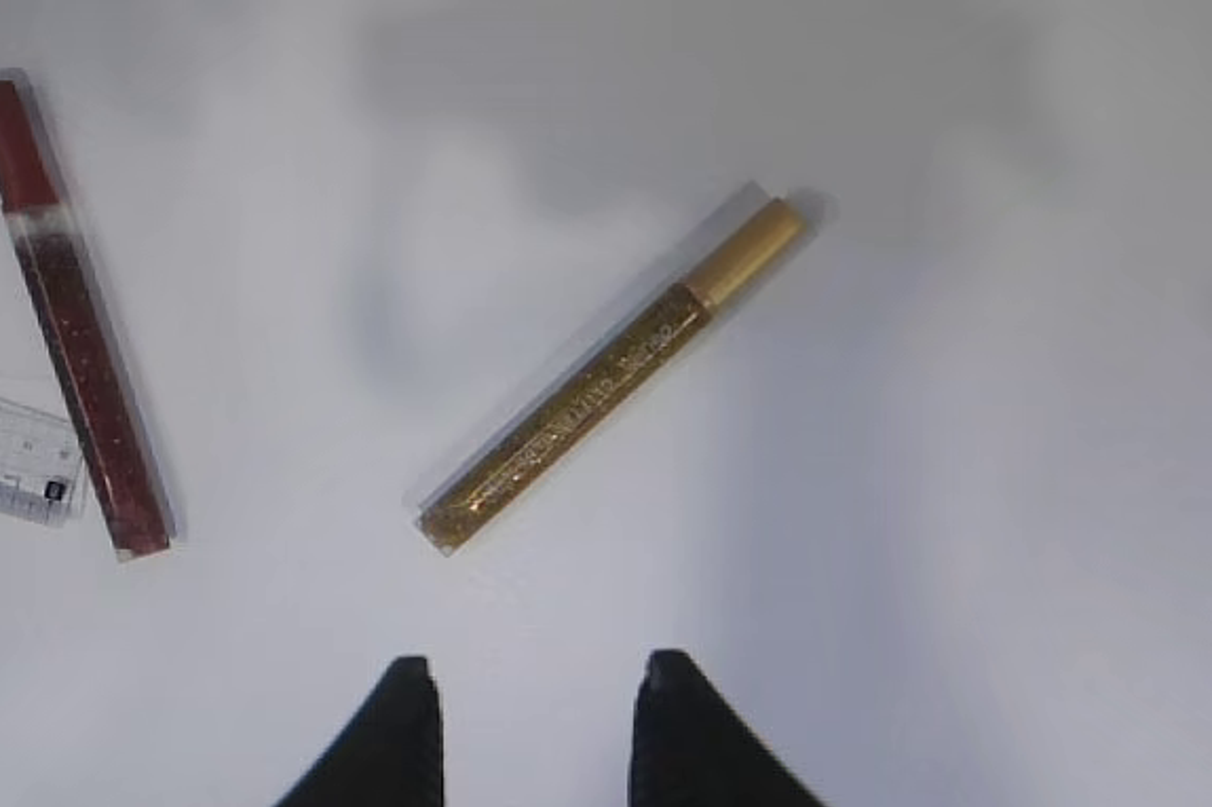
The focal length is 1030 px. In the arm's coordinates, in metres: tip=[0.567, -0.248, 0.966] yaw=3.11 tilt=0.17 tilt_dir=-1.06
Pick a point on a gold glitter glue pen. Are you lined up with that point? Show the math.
Gold glitter glue pen: at (693, 301)
Going straight down, the gripper lands at: (572, 392)
Offset right in the image ≈ 0.031 m
Offset up in the image ≈ 0.025 m
Image right, in the arm's axes = (cos(yaw), sin(yaw)) = (cos(3.11), sin(3.11)) = (-1.000, 0.032)
Image up, in the arm's axes = (-sin(yaw), cos(yaw)) = (-0.032, -1.000)
Move = offset right × image right + offset up × image up = 0.031 × (-1.000, 0.032) + 0.025 × (-0.032, -1.000) = (-0.032, -0.024) m
Goal = tip + move = (0.567, -0.248) + (-0.032, -0.024) = (0.535, -0.272) m
Length of the move = √((-0.032)² + (-0.024)²) = 0.040 m
Lined up (within 0.02 m)? 0.040 ≥ 0.02, so no
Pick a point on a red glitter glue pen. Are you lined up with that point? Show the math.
Red glitter glue pen: at (41, 227)
Going straight down, the gripper lands at: (572, 392)
Offset right in the image ≈ -0.143 m
Offset up in the image ≈ 0.042 m
Image right, in the arm's axes = (cos(yaw), sin(yaw)) = (cos(3.11), sin(3.11)) = (-1.000, 0.032)
Image up, in the arm's axes = (-sin(yaw), cos(yaw)) = (-0.032, -1.000)
Move = offset right × image right + offset up × image up = -0.143 × (-1.000, 0.032) + 0.042 × (-0.032, -1.000) = (0.142, -0.047) m
Goal = tip + move = (0.567, -0.248) + (0.142, -0.047) = (0.709, -0.295) m
Length of the move = √(0.142² + (-0.047)²) = 0.150 m
Lined up (within 0.02 m)? 0.150 ≥ 0.02, so no
